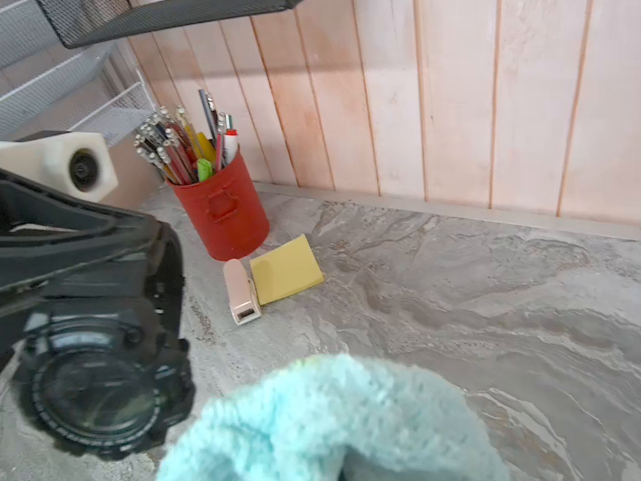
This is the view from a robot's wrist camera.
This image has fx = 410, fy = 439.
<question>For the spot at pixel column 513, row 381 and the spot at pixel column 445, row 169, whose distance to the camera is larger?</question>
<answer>the spot at pixel column 445, row 169</answer>
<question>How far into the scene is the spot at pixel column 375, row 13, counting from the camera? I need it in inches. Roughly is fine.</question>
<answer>17 inches</answer>
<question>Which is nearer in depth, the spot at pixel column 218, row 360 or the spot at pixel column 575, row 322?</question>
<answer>the spot at pixel column 575, row 322</answer>
